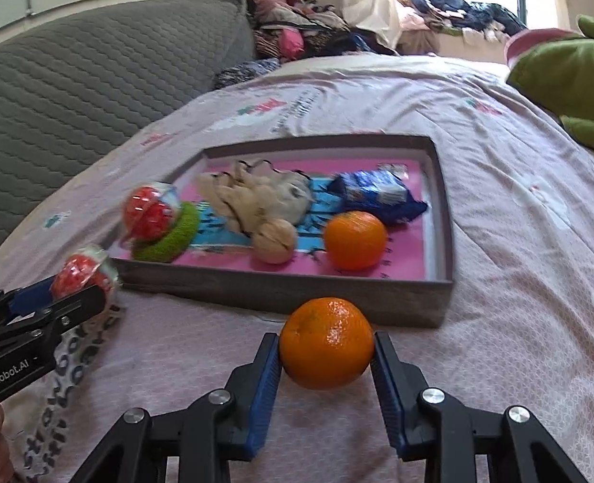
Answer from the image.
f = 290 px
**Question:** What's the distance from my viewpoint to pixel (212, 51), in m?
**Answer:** 1.170 m

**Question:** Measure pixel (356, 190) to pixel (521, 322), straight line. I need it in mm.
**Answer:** 140 mm

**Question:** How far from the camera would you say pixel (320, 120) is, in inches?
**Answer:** 18.0 in

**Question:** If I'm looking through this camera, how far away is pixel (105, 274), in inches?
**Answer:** 6.6 in

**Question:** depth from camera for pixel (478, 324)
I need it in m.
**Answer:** 0.137 m

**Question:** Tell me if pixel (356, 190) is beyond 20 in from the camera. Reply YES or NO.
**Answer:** NO

